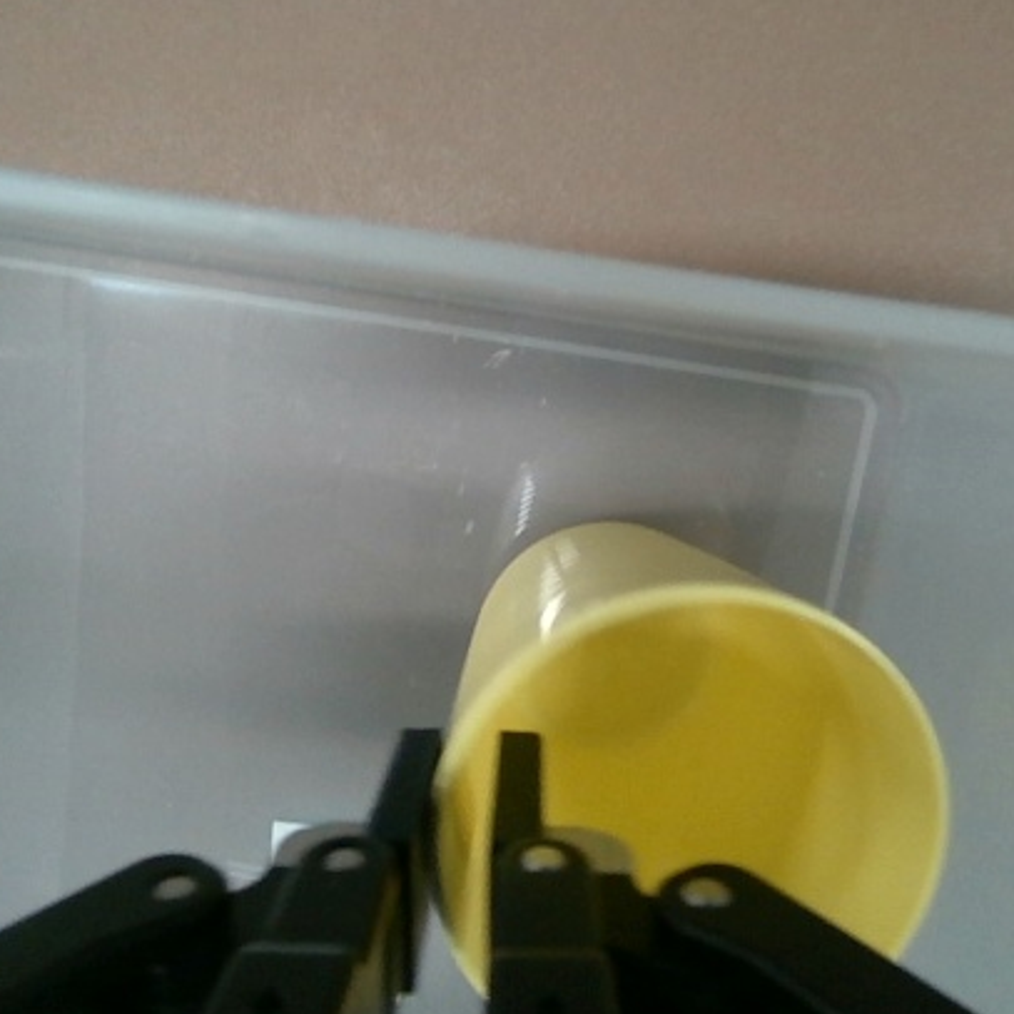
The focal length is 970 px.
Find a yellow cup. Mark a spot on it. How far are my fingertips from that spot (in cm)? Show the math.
Where the fingertips would meet: pixel (468, 824), depth ~ 16.4 cm
Yellow cup: pixel (723, 748), depth ~ 20.7 cm
Forward = object depth - fingertip depth = 20.7 - 16.4 = 4.3 cm
Right of the fingertips ~ 5.2 cm
Down from the fingertips ~ 0.0 cm
Straight-line distance = sqrt(forward**2 + right**2 + down**2) = sqrt(4.3**2 + 5.2**2 + 0.0**2) = 6.7 cm
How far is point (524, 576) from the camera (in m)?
0.202
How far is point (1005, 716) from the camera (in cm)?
22.9
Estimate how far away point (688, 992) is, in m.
0.106
